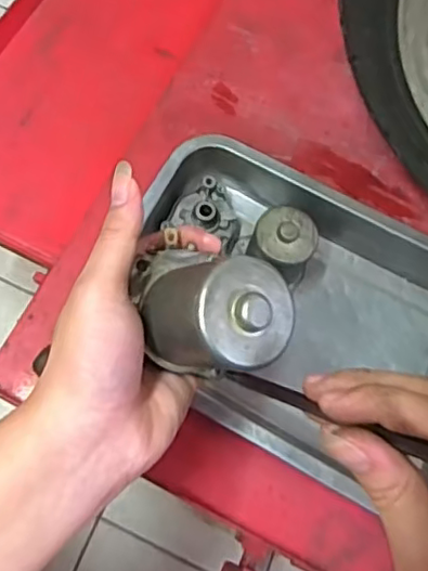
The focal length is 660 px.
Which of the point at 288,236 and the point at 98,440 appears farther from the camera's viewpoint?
the point at 288,236

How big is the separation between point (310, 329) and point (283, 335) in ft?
0.859

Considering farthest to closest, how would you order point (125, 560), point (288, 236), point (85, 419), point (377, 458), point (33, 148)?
point (125, 560) → point (33, 148) → point (288, 236) → point (85, 419) → point (377, 458)

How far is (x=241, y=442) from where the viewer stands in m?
0.521

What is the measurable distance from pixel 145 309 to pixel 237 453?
222 millimetres

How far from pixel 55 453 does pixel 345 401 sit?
0.406 feet

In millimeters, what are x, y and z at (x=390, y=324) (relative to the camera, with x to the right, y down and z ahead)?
(146, 30, 564)

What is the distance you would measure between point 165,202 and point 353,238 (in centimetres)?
17.0

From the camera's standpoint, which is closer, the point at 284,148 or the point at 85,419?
the point at 85,419

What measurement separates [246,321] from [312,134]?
377 millimetres

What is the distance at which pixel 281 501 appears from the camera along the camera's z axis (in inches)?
20.33

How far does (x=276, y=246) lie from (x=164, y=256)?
0.171 meters

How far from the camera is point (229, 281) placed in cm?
28.7

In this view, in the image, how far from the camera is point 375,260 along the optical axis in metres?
0.580

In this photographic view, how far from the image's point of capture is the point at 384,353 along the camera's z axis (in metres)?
0.554

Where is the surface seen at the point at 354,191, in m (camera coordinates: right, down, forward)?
(0.129, -0.088, 0.600)

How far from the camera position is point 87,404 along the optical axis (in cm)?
29.7

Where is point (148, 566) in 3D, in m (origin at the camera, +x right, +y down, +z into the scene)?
(-0.074, 0.309, 0.800)

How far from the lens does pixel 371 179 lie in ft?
1.998

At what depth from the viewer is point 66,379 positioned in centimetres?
29.5

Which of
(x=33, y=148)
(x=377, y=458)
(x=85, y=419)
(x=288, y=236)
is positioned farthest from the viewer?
(x=33, y=148)

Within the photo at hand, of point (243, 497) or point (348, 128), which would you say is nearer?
point (243, 497)

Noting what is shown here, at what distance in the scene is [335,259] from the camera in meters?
0.581
